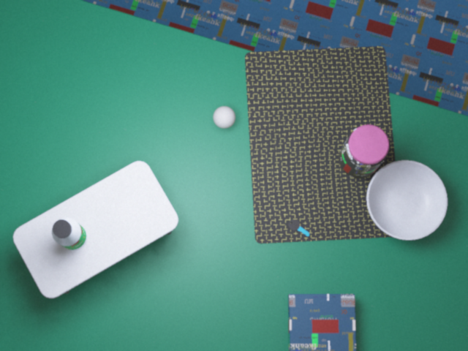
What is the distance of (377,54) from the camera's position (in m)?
1.648

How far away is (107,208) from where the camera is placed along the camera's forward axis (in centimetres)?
148.7

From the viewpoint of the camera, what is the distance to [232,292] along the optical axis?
5.099 feet

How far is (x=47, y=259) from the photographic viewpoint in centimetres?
146.8

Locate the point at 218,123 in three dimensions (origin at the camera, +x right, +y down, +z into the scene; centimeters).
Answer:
(-3.0, -9.8, 158.7)

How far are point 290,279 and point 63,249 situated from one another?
1.381 feet

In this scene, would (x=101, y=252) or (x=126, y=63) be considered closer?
(x=101, y=252)

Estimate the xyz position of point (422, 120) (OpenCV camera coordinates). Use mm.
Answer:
(367, -108, 1624)

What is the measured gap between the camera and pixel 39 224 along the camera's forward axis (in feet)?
4.856

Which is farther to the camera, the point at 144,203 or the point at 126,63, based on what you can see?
the point at 126,63

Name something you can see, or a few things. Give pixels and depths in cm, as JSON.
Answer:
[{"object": "bottle", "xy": [69, 234], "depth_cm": 136.7}, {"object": "bowl", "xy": [406, 199], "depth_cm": 158.6}]

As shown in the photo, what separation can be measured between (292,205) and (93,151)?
396mm

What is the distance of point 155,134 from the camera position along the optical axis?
1.614 m

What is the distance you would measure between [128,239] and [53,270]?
142 mm

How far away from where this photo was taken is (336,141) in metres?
1.612

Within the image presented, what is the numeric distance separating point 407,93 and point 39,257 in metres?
1.280

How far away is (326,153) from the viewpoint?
5.272ft
